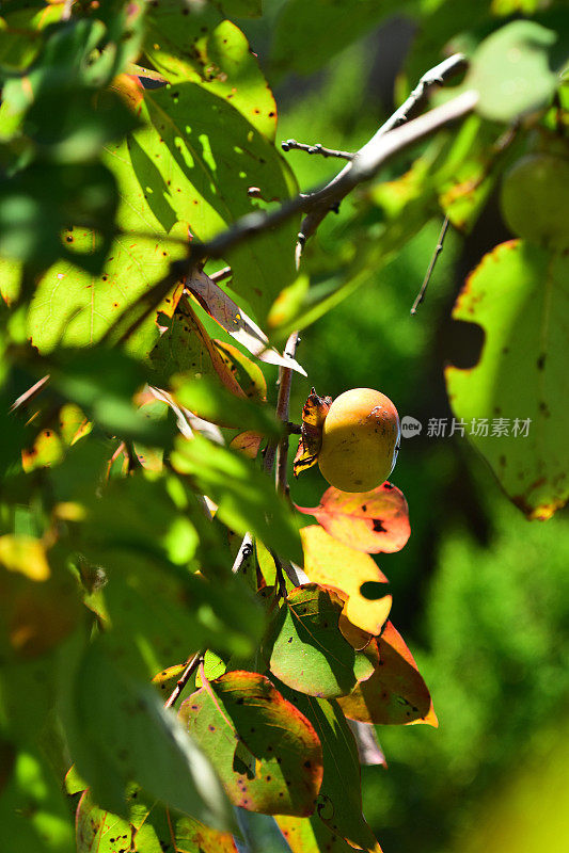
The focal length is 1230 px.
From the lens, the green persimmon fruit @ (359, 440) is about 23.7 inches away.
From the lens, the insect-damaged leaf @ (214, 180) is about 20.8 inches away.
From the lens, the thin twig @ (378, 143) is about 17.5 inches away.
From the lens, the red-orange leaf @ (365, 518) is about 23.8 inches away.
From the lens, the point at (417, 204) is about 13.8 inches away.
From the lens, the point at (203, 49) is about 19.7 inches away.
